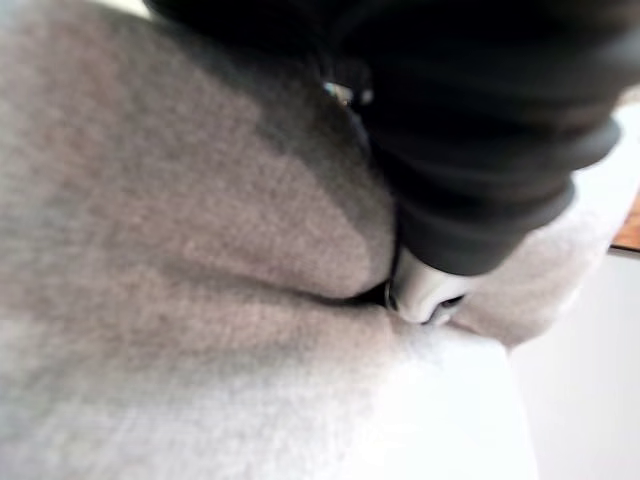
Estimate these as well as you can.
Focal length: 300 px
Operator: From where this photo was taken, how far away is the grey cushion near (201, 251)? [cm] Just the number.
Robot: 7.1
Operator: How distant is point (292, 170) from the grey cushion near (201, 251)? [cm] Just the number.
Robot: 2.9
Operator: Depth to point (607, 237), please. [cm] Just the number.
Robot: 10.1
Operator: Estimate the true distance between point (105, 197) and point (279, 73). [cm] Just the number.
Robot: 4.4
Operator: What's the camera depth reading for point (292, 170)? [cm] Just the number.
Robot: 6.9
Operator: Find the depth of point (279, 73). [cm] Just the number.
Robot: 6.5
